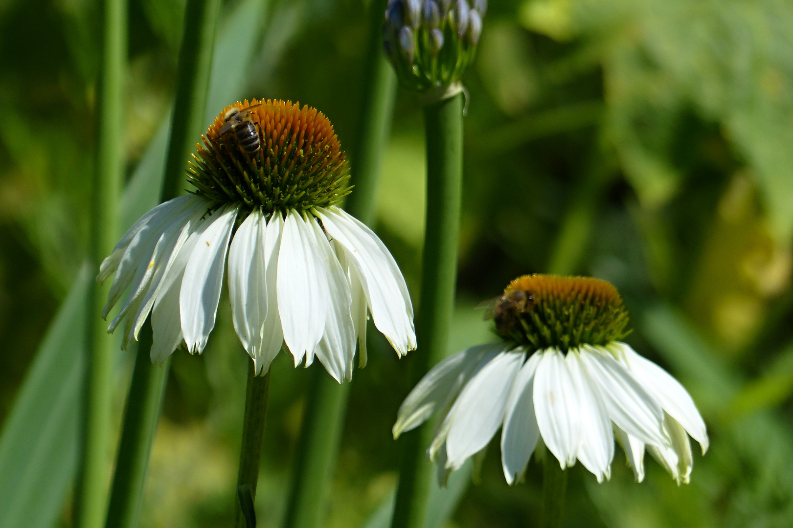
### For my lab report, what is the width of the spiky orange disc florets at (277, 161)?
roughly 0.036 meters

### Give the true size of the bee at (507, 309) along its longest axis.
roughly 0.014 meters

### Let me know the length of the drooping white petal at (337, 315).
roughly 0.036 meters

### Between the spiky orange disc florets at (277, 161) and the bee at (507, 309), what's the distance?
roughly 0.076 meters

